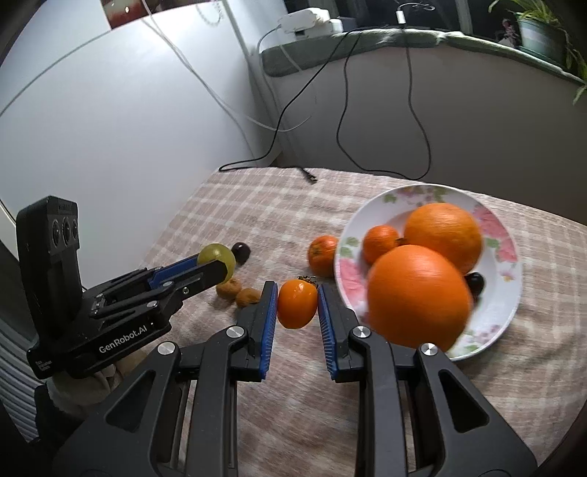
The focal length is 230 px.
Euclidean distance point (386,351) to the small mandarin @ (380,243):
0.123 metres
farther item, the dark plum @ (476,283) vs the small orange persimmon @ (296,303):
the dark plum
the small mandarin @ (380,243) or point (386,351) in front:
point (386,351)
